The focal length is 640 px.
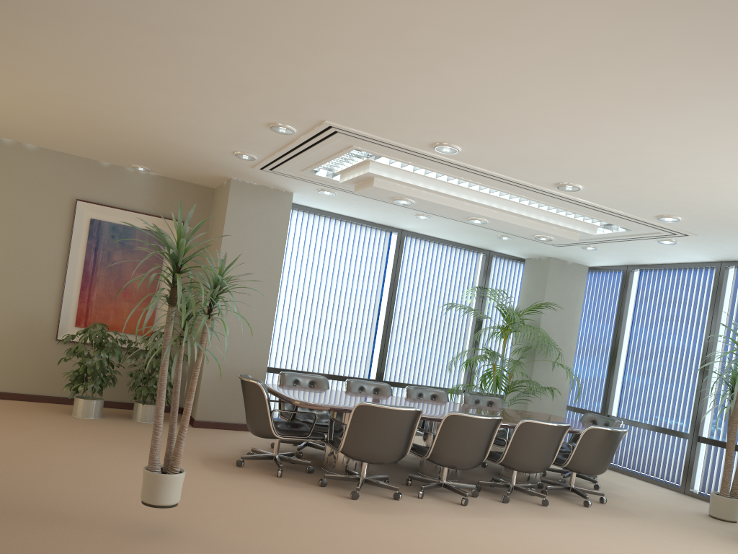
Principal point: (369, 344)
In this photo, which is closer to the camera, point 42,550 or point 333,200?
point 42,550

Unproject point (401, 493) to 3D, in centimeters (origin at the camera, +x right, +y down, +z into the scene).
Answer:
(30, 139, 597)

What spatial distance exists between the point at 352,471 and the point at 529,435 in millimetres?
1731

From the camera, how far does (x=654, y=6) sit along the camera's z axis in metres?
2.80

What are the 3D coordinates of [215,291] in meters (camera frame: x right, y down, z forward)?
(-0.93, -0.32, 3.86)

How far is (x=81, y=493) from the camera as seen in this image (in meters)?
4.53

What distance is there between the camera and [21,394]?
7665mm

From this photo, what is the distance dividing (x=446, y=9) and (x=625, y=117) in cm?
160

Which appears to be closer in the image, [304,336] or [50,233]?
[50,233]

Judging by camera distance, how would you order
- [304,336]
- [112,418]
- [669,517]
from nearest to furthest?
[669,517] → [112,418] → [304,336]

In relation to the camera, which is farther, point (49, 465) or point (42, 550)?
point (49, 465)

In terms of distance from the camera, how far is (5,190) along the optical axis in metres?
7.44

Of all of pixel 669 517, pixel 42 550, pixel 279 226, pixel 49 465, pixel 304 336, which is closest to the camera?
pixel 42 550

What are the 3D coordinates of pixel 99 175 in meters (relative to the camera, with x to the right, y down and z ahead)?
(-3.34, -2.09, 7.86)

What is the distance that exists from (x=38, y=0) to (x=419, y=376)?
7.19 meters

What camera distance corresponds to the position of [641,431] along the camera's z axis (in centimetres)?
906

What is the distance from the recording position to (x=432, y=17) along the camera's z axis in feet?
10.5

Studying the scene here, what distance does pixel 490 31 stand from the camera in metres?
3.24

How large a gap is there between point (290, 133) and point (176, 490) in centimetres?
313

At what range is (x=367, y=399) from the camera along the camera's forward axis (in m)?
6.62

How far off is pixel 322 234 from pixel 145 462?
449 centimetres

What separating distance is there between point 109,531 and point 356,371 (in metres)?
5.74

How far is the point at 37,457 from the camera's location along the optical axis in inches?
208
